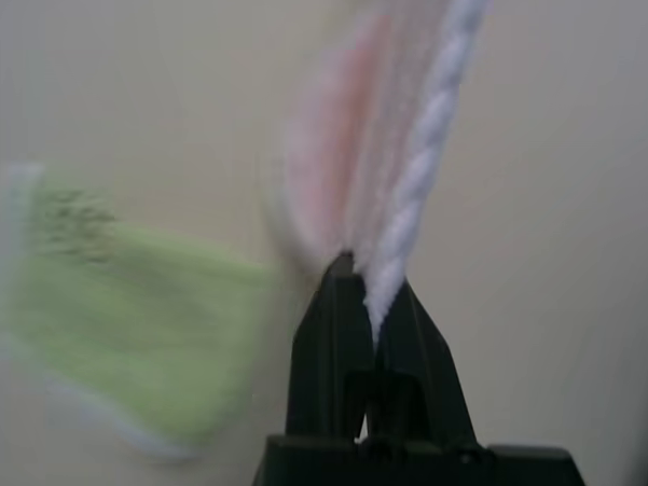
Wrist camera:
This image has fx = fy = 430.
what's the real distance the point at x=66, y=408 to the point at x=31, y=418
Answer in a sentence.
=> They're about 1.8 centimetres apart.
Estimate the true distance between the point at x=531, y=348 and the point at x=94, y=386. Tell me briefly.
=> Close to 21.5 centimetres.
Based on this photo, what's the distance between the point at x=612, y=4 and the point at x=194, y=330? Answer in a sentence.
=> They're about 25.2 centimetres apart.
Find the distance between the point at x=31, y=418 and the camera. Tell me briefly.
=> Estimated at 20.4 centimetres.
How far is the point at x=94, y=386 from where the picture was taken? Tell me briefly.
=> About 20.1 centimetres from the camera.
